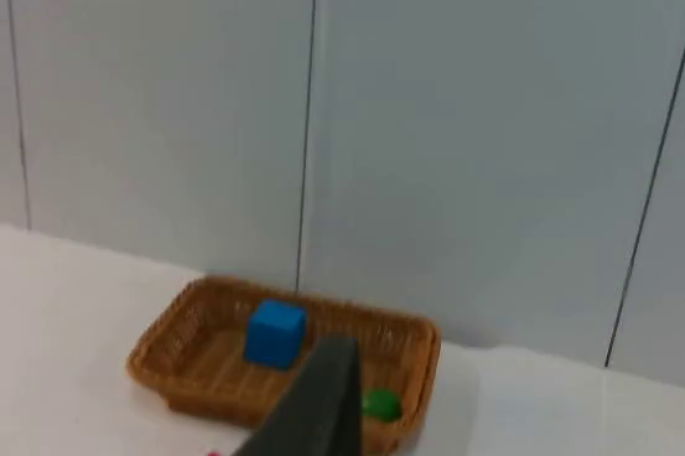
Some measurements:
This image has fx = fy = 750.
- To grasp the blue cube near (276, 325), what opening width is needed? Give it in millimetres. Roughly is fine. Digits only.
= 62
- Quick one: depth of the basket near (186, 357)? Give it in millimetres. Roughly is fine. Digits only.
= 832
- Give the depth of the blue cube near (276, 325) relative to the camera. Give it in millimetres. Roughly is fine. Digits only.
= 811
